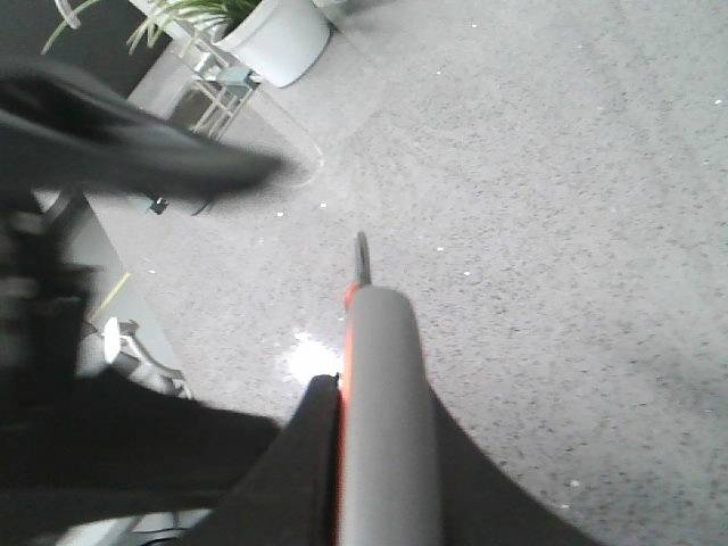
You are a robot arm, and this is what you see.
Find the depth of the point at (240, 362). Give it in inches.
23.5

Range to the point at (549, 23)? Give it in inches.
21.9

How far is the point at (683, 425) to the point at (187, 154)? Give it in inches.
10.8

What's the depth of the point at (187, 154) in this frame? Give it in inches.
5.7

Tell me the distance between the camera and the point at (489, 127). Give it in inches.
20.8

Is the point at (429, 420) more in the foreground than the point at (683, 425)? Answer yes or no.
yes

